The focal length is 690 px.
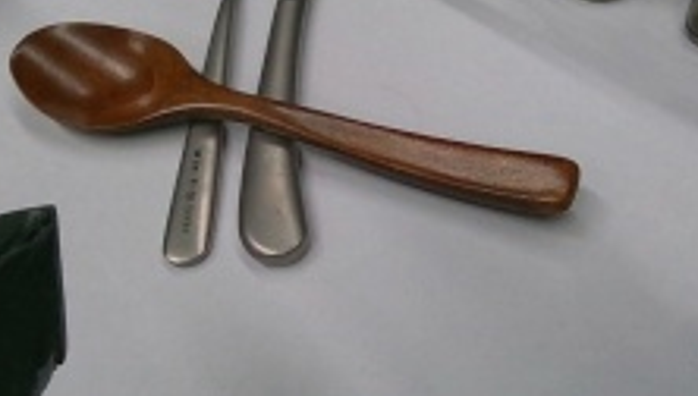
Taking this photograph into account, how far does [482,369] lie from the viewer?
0.15 metres

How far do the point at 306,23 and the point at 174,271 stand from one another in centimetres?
10.6

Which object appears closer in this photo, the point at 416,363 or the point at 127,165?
the point at 416,363

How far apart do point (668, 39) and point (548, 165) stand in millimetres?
75

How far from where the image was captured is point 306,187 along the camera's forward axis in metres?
0.19

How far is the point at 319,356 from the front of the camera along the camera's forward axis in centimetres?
15.8

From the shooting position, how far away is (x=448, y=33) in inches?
8.90

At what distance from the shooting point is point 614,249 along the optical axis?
16.7 centimetres

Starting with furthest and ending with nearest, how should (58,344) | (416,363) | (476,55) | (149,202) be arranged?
(476,55), (149,202), (416,363), (58,344)

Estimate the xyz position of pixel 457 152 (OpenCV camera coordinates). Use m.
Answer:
(0.028, -0.012, 0.179)

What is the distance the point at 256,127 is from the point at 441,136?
5.4 cm

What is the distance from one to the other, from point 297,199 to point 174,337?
0.157 ft

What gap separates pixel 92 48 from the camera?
215 millimetres

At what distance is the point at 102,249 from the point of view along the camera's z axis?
0.19 m

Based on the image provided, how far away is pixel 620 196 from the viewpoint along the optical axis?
6.95 inches

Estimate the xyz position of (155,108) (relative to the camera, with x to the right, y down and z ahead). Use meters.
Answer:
(-0.059, -0.027, 0.205)

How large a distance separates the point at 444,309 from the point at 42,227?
0.10 metres

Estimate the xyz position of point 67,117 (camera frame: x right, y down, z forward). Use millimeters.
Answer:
(-88, -25, 208)

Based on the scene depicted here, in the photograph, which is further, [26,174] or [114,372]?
[26,174]

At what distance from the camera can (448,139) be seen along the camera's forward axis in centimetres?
18.3

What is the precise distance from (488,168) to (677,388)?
0.211 ft

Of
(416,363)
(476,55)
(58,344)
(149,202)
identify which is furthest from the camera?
(476,55)
